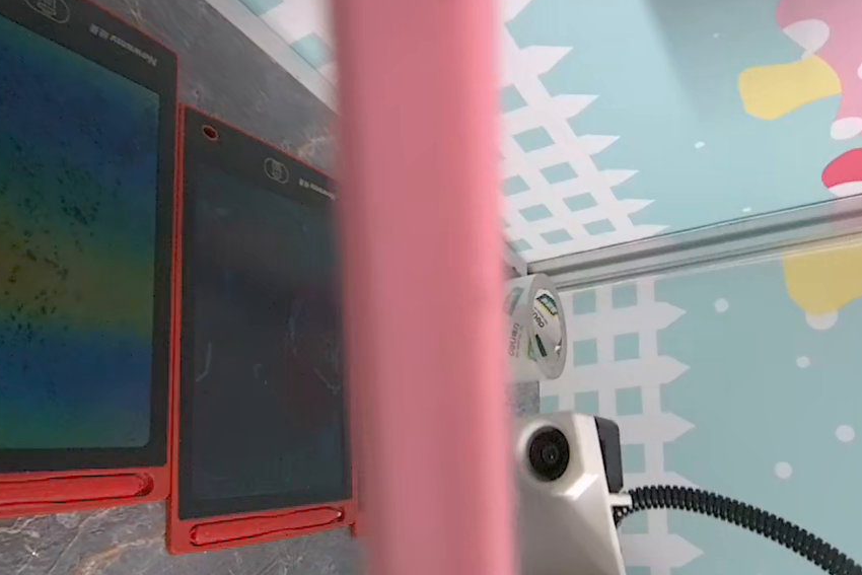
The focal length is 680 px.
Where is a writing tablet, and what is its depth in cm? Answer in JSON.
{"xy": [260, 383], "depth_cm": 40.9}
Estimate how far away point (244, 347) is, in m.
0.401
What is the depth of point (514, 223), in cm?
71.1
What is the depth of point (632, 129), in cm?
57.4
